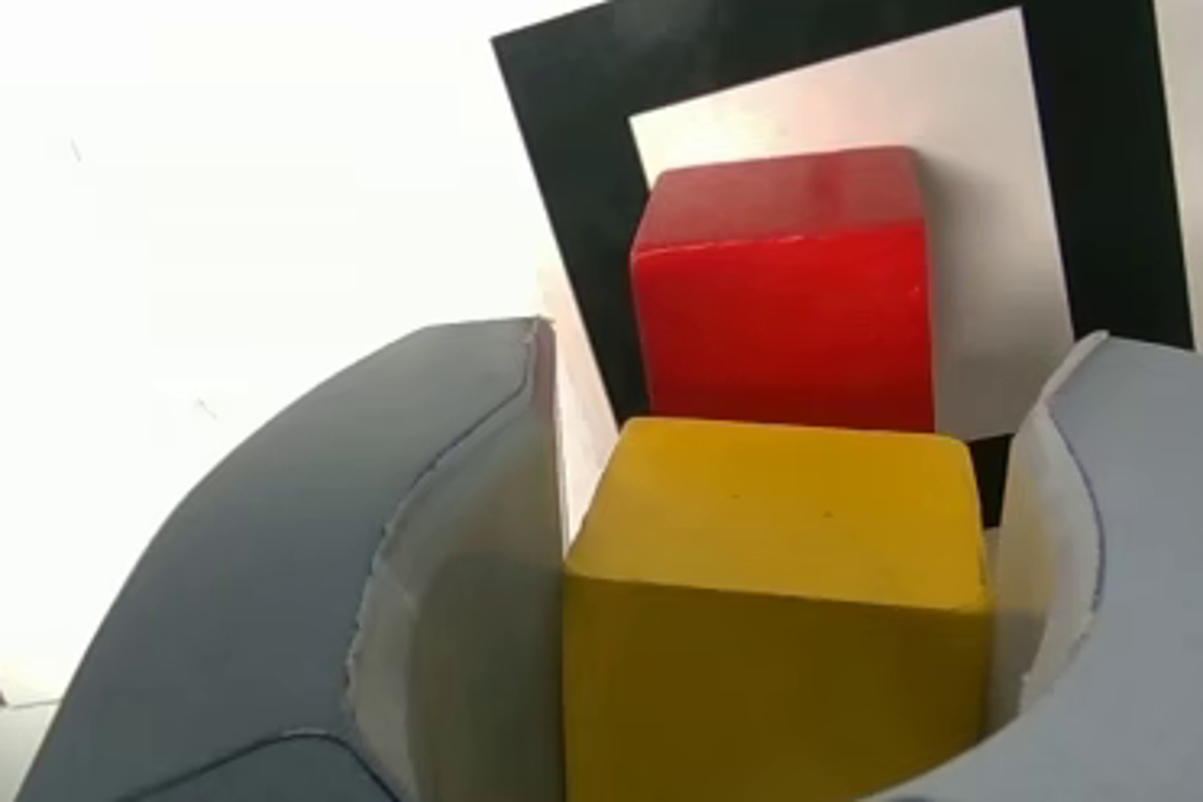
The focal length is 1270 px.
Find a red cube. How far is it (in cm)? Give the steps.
Pixel: (787, 289)
Opposite edges: (632, 289), (932, 289)
Size in pixels = 932 − 632 = 300 px
Actual size ≈ 4.1 cm
Depth = focal length × actual size ÷ size in pixels = 1270 × 4.1 ÷ 300 = 17.4 cm
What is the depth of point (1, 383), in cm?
25.1
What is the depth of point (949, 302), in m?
0.21
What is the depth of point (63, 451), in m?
0.26
